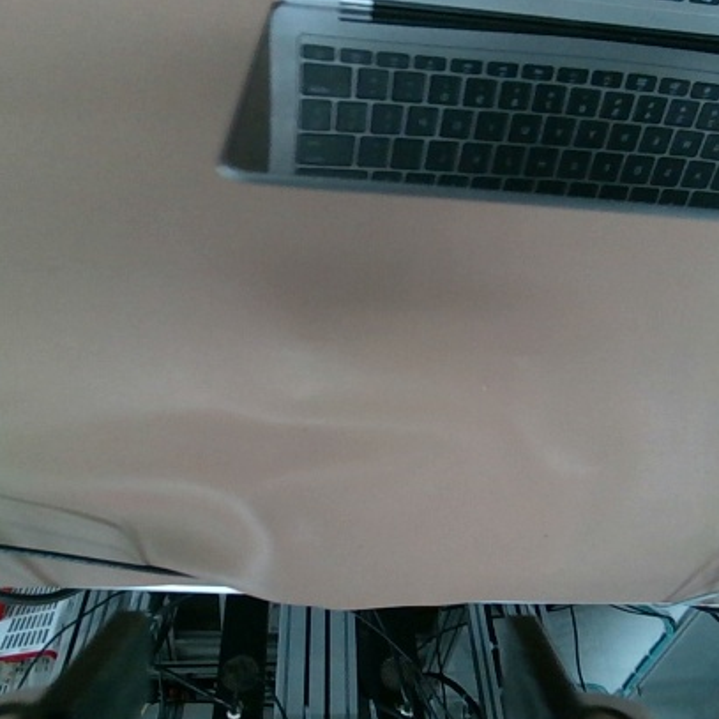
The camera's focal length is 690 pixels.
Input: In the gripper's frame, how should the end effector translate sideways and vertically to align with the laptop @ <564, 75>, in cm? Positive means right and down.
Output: (11, -20)
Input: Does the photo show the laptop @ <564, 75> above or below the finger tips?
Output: above
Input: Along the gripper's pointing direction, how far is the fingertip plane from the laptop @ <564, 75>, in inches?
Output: 8
